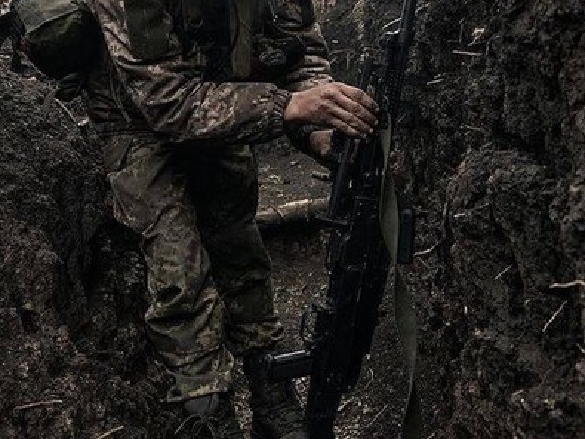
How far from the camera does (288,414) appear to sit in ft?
10.5

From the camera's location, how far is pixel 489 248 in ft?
8.33

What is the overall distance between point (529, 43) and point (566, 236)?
2.17 ft

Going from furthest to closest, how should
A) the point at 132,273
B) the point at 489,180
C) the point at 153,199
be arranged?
the point at 132,273 > the point at 153,199 > the point at 489,180

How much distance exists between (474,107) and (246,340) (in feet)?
4.52

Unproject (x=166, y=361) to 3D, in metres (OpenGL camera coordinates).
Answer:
(-0.48, -0.54, -2.94)

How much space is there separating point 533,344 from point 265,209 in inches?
119

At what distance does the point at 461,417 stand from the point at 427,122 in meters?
1.48

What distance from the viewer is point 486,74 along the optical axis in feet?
8.87

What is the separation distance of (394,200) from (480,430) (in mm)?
782

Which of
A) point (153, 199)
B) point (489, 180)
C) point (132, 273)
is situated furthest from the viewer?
point (132, 273)

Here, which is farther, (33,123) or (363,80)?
(33,123)

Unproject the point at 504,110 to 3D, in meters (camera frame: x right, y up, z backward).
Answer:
(0.68, 0.35, -2.54)

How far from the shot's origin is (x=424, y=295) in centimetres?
368

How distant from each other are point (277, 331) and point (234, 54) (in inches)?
47.8

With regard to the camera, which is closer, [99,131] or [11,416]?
[11,416]

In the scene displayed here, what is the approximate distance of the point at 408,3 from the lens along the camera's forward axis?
2.59 m

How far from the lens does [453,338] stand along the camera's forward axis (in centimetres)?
307

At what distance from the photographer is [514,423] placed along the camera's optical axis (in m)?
2.31

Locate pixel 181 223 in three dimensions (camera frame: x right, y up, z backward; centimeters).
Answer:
(-44, -1, -301)

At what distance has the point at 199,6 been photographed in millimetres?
2907

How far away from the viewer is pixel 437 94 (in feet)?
11.5

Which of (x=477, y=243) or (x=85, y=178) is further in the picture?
(x=85, y=178)
